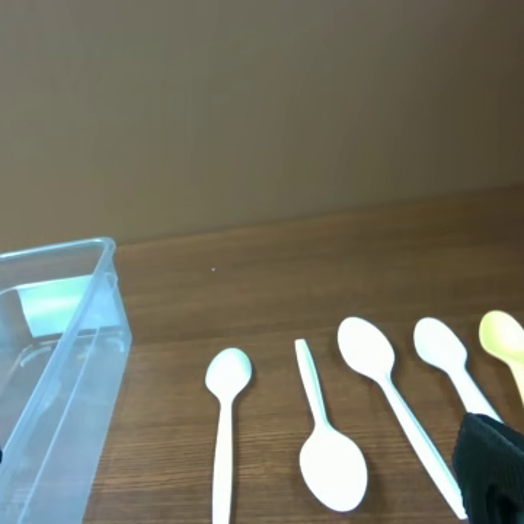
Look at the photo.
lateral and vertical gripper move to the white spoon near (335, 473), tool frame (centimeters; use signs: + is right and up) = (6.2, -15.3)
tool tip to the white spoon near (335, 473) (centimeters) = 20.7
